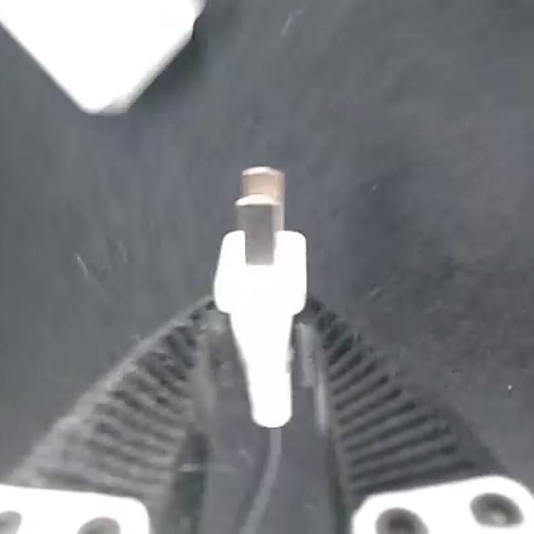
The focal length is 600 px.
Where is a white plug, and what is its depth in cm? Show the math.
Position in the image: (260, 280)
Endpoints: (215, 297), (305, 297)
Apparent span = 305 - 215 = 90 px
Actual span ~ 1.8 cm
Depth = focal length * actual span / apparent span = 600 * 1.8 / 90 = 12.0 cm
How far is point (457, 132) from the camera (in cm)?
16.4
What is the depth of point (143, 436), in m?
0.087
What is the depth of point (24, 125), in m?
0.156
